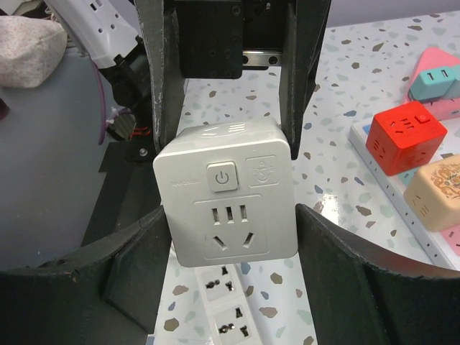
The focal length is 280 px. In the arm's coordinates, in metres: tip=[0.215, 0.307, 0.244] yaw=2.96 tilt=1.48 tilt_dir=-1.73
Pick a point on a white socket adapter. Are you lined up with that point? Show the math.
White socket adapter: at (224, 174)
Spot straight below the gripper: (233, 210)
Offset right in the picture ≈ 0.003 m
Offset up in the picture ≈ -0.001 m
Picture right, in the arm's axes = (cos(yaw), sin(yaw)) = (cos(2.96), sin(2.96)) = (-0.984, 0.181)
Picture up, in the arm's axes = (-sin(yaw), cos(yaw)) = (-0.181, -0.984)
Move = offset right × picture right + offset up × picture up = 0.003 × (-0.984, 0.181) + (-0.001) × (-0.181, -0.984) = (-0.003, 0.002) m
Target = tip + move = (0.215, 0.307) + (-0.003, 0.002) = (0.212, 0.309) m
Length of the move = √((-0.003)² + 0.002²) = 0.004 m
Lined up (within 0.02 m)? 0.004 < 0.02, so yes
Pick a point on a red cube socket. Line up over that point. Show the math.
Red cube socket: at (406, 134)
Spot straight below the gripper: (233, 210)
Offset right in the picture ≈ 0.174 m
Offset up in the picture ≈ 0.153 m
Picture right, in the arm's axes = (cos(yaw), sin(yaw)) = (cos(2.96), sin(2.96)) = (-0.984, 0.181)
Picture up, in the arm's axes = (-sin(yaw), cos(yaw)) = (-0.181, -0.984)
Move = offset right × picture right + offset up × picture up = 0.174 × (-0.984, 0.181) + 0.153 × (-0.181, -0.984) = (-0.199, -0.119) m
Target = tip + move = (0.215, 0.307) + (-0.199, -0.119) = (0.016, 0.188) m
Length of the move = √((-0.199)² + (-0.119)²) = 0.232 m
Already lined up (within 0.02 m)? 0.232 ≥ 0.02, so no
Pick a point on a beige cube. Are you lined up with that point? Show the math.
Beige cube: at (432, 194)
Spot straight below the gripper: (233, 210)
Offset right in the picture ≈ 0.179 m
Offset up in the picture ≈ 0.079 m
Picture right, in the arm's axes = (cos(yaw), sin(yaw)) = (cos(2.96), sin(2.96)) = (-0.984, 0.181)
Picture up, in the arm's axes = (-sin(yaw), cos(yaw)) = (-0.181, -0.984)
Move = offset right × picture right + offset up × picture up = 0.179 × (-0.984, 0.181) + 0.079 × (-0.181, -0.984) = (-0.190, -0.045) m
Target = tip + move = (0.215, 0.307) + (-0.190, -0.045) = (0.025, 0.262) m
Length of the move = √((-0.190)² + (-0.045)²) = 0.195 m
Lined up (within 0.02 m)? 0.195 ≥ 0.02, so no
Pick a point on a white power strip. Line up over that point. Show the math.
White power strip: at (232, 325)
Spot straight below the gripper: (233, 210)
Offset right in the picture ≈ -0.039 m
Offset up in the picture ≈ -0.030 m
Picture right, in the arm's axes = (cos(yaw), sin(yaw)) = (cos(2.96), sin(2.96)) = (-0.984, 0.181)
Picture up, in the arm's axes = (-sin(yaw), cos(yaw)) = (-0.181, -0.984)
Move = offset right × picture right + offset up × picture up = -0.039 × (-0.984, 0.181) + (-0.030) × (-0.181, -0.984) = (0.044, 0.022) m
Target = tip + move = (0.215, 0.307) + (0.044, 0.022) = (0.259, 0.329) m
Length of the move = √(0.044² + 0.022²) = 0.049 m
Already lined up (within 0.02 m)? 0.049 ≥ 0.02, so no
